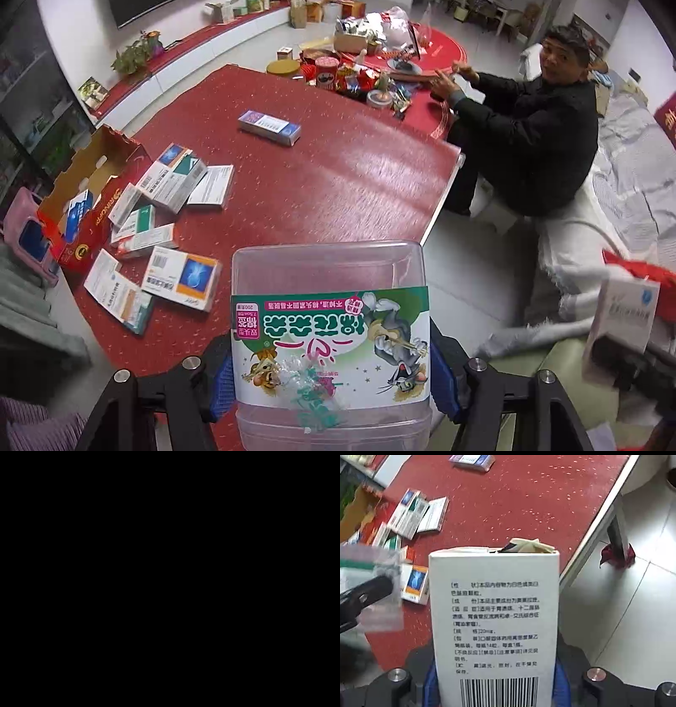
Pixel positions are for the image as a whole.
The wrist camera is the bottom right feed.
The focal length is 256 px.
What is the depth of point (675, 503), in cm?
82.6
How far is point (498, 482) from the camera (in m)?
0.566
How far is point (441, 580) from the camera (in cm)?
8.9
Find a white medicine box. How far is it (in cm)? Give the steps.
Location: (496, 612)
Edge pixels: (432, 634), (558, 630)
Size in pixels = √((558 − 432)² + (634 − 630)²) = 126 px
Actual size ≈ 4.7 cm
Depth = focal length × actual size ÷ size in pixels = 256 × 4.7 ÷ 126 = 9.5 cm
